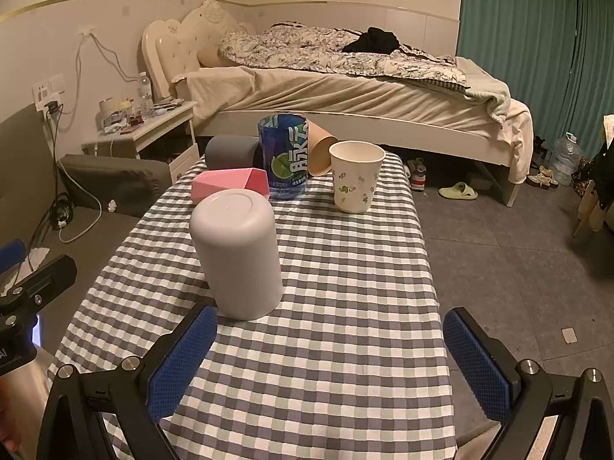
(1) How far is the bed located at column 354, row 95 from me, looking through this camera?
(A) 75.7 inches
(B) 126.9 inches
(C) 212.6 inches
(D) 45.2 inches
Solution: D
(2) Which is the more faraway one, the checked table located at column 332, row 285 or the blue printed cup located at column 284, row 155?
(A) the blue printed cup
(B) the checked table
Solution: A
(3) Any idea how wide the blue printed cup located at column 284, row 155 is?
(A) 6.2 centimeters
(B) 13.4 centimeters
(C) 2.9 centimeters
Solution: A
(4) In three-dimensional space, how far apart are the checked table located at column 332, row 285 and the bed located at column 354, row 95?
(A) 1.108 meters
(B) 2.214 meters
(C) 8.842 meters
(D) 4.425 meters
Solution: A
